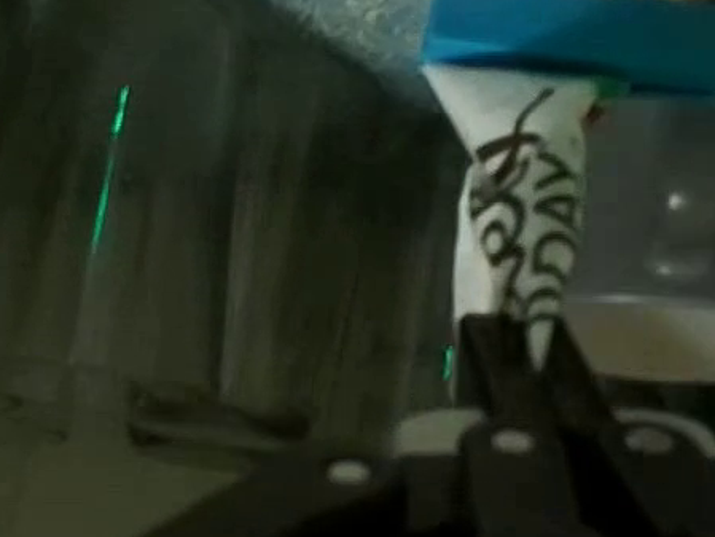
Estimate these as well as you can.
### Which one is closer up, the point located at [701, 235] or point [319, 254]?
the point located at [701, 235]

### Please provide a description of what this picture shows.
The picture shows a dark gripper closed on a white, crumpled item with dark lettering, beside a blue object and above a dim, dark surface marked by thin green streaks of light.

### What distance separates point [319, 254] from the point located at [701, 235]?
14.5 cm

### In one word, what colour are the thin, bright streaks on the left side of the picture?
Green

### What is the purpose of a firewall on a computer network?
A firewall monitors network traffic and blocks connections that its rules do not permit.

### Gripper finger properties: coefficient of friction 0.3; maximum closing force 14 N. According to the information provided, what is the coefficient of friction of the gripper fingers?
It is 0.3.

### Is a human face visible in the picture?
No, there is no human face visible in the picture.

